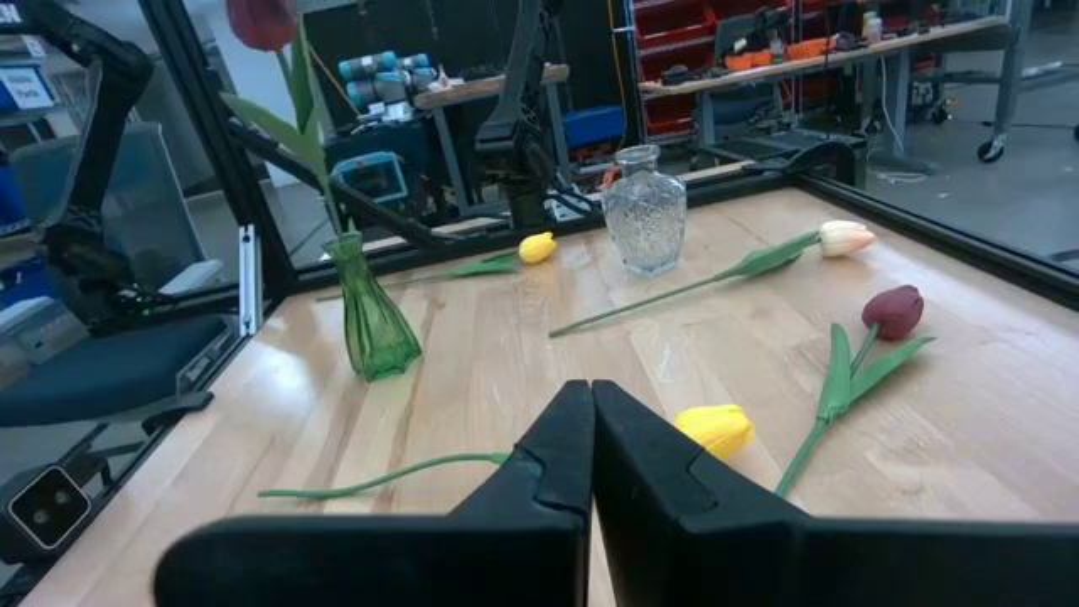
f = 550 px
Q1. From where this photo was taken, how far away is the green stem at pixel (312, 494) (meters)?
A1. Roughly 0.368 meters.

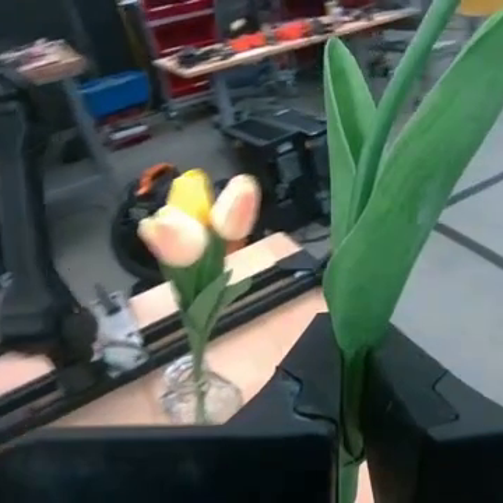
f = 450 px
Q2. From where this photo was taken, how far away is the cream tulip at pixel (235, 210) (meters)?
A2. Roughly 0.320 meters.

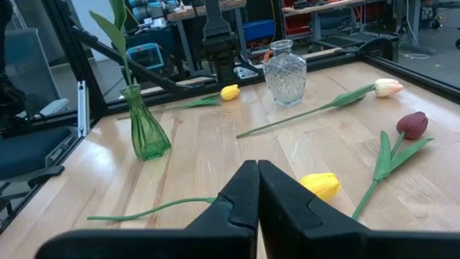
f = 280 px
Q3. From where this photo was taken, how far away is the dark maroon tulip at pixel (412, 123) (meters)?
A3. Roughly 0.386 meters.

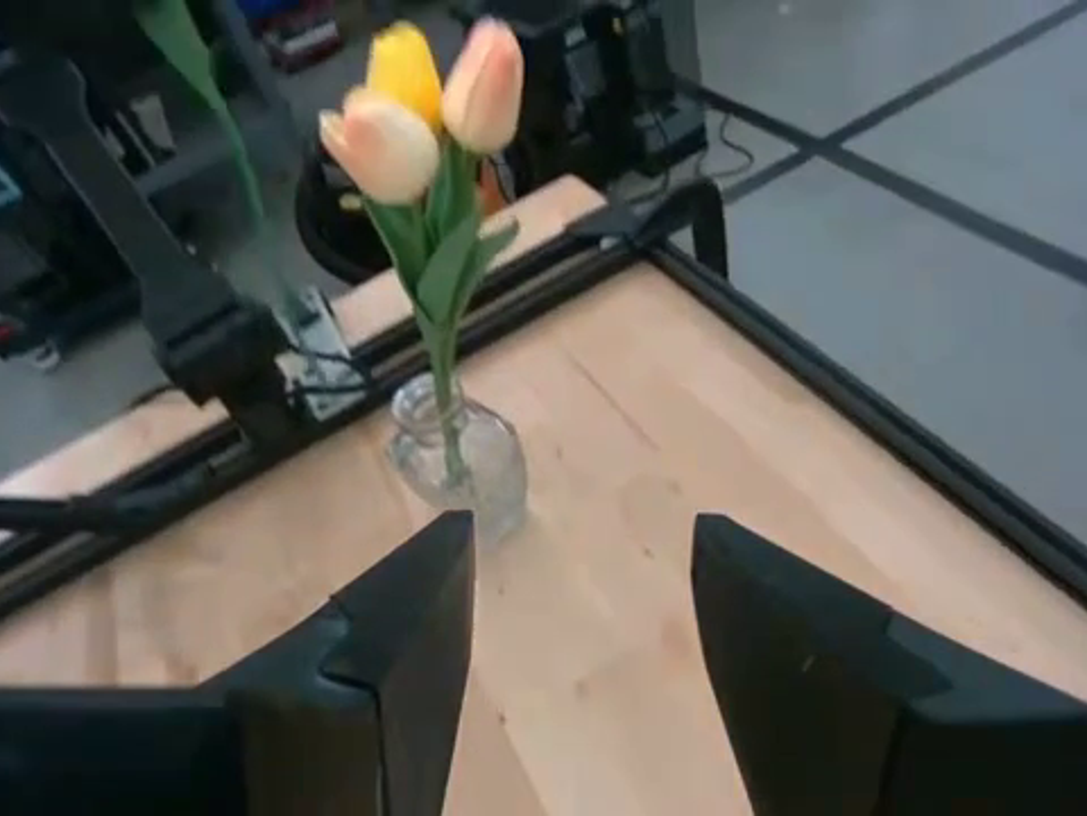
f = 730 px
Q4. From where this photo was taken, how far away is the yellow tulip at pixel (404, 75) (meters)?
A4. Roughly 0.297 meters.

